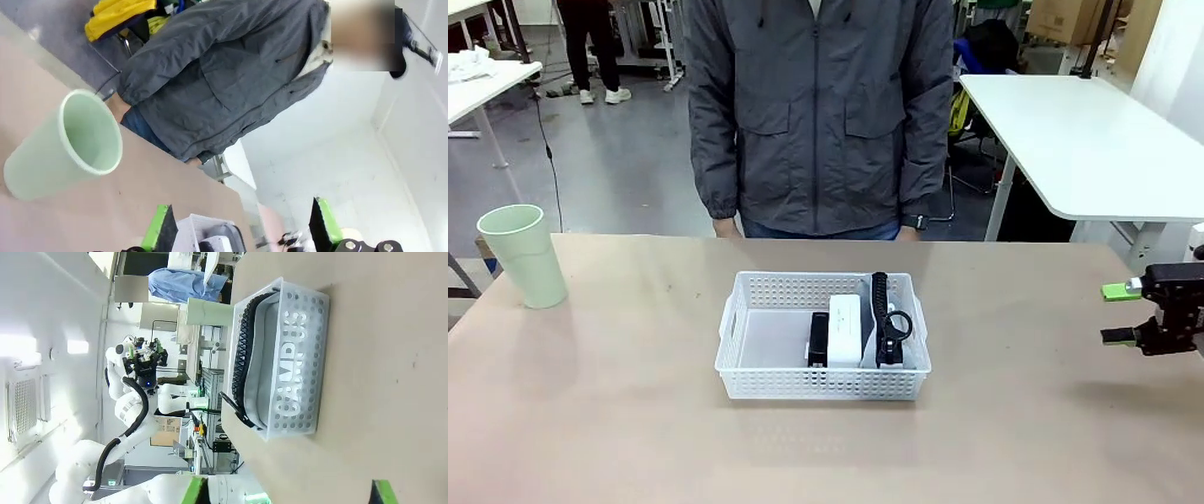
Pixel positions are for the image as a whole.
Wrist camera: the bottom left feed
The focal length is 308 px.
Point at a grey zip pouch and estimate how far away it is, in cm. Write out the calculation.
Position in the image: (260, 351)
Opposite edges: (248, 418), (260, 295)
Size in pixels = √((260 - 248)² + (418 - 295)²) = 124 px
Physical size ≈ 17.0 cm
Distance from the camera = focal length × physical size / size in pixels = 308 × 17.0 / 124 = 42.2 cm
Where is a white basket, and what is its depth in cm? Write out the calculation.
Position in the image: (306, 297)
Opposite edges: (267, 439), (284, 282)
Size in pixels = √((284 - 267)² + (439 - 282)²) = 158 px
Physical size ≈ 19.8 cm
Distance from the camera = focal length × physical size / size in pixels = 308 × 19.8 / 158 = 38.6 cm
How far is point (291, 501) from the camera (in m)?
0.55
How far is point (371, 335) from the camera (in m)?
0.32
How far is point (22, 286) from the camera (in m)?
2.23
